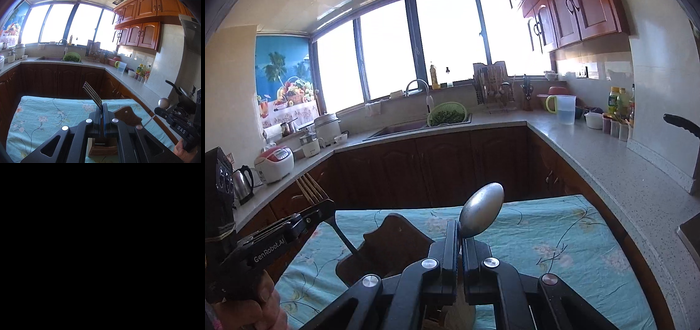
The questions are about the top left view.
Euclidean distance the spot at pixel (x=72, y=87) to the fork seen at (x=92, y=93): 112.9 centimetres
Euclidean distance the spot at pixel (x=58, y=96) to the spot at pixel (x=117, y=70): 101.7 centimetres
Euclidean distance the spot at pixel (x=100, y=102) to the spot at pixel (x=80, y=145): 7.1 centimetres
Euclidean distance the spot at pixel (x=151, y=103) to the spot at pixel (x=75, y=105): 49.8 centimetres
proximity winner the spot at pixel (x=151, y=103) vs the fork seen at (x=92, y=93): The fork seen at (x=92, y=93)
